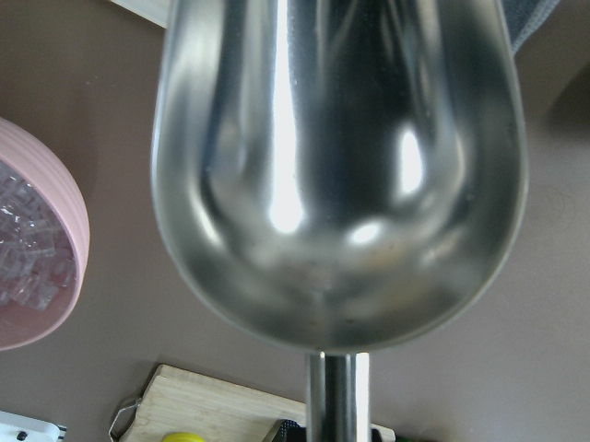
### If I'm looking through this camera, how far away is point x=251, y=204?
~12.8 centimeters

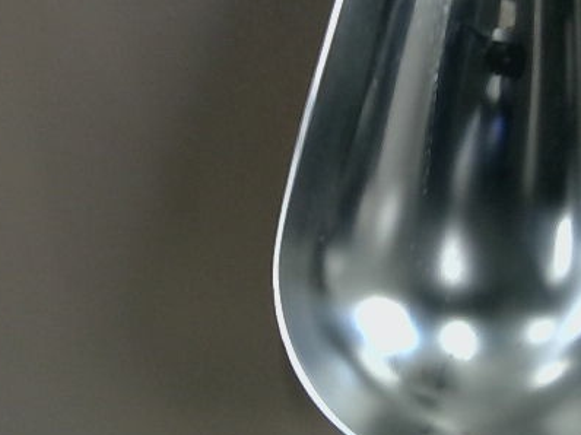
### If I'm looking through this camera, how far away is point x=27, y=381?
~21.0 centimeters

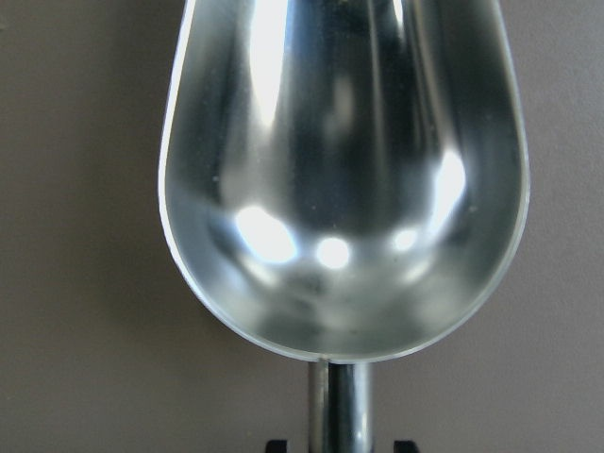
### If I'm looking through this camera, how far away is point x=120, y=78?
~15.5 centimeters

